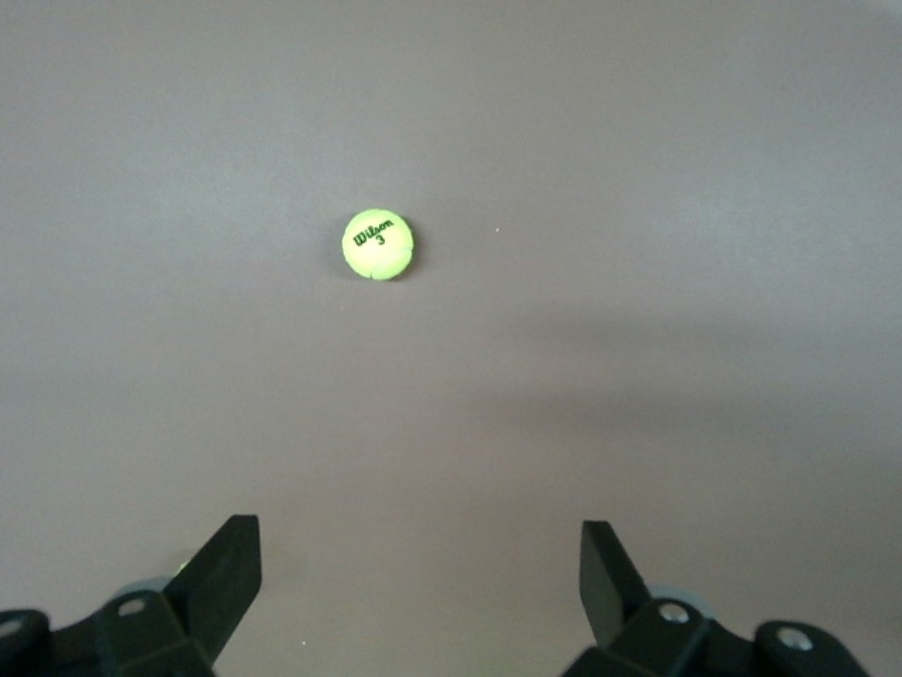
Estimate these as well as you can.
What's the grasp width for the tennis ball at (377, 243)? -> About 0.066 m
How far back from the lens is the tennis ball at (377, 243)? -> About 0.512 m
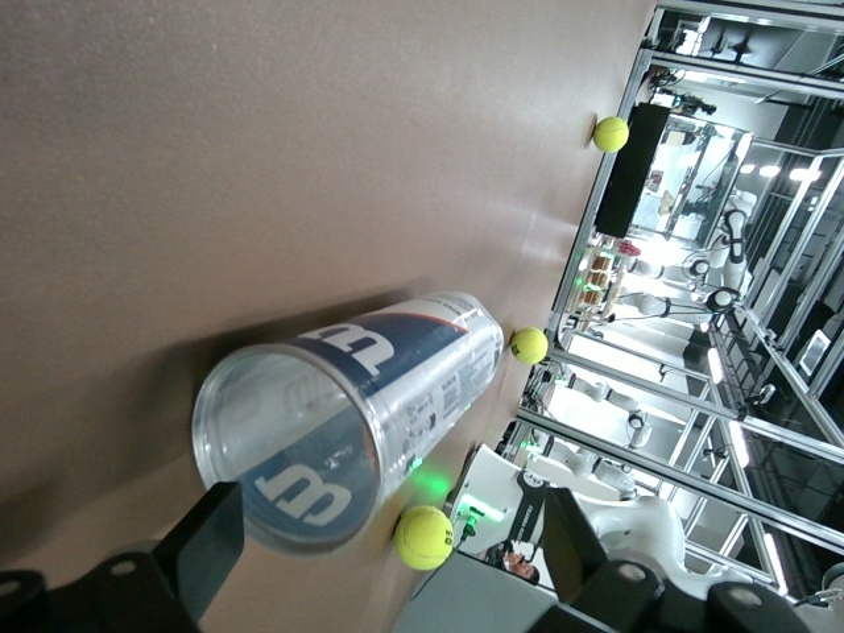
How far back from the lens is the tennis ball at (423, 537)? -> About 0.548 m
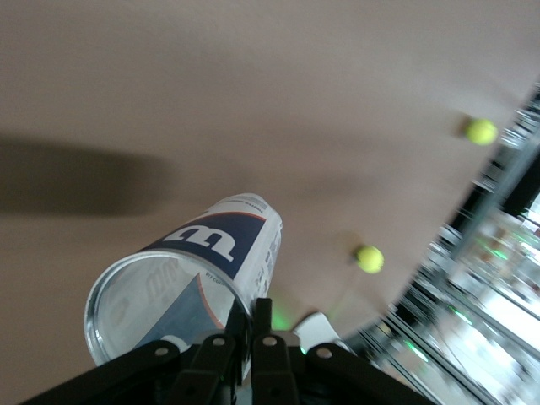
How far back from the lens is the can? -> About 0.207 m
